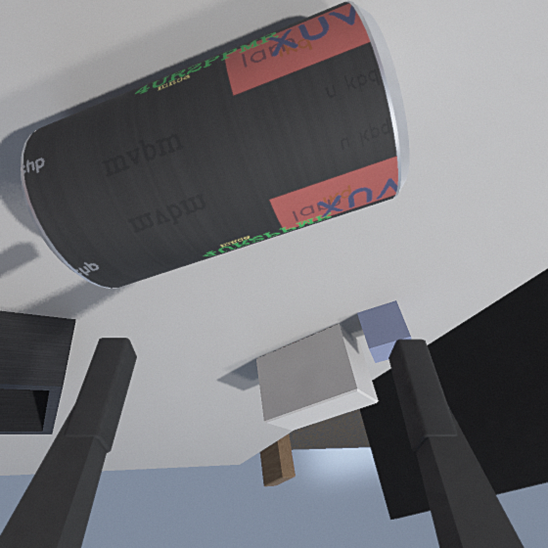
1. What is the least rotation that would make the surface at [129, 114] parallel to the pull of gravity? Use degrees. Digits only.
13
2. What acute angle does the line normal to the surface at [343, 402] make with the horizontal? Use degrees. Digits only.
90
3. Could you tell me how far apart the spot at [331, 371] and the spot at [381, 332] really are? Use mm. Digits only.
52
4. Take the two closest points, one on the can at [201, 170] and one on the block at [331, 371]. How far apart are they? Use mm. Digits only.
179
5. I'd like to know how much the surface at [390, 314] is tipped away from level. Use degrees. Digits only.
90
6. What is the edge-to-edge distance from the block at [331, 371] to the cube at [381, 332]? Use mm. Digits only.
12
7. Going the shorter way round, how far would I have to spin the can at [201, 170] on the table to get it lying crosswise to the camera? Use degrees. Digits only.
17
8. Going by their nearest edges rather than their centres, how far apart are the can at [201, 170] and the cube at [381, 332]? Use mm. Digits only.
170
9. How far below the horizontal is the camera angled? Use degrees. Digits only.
37
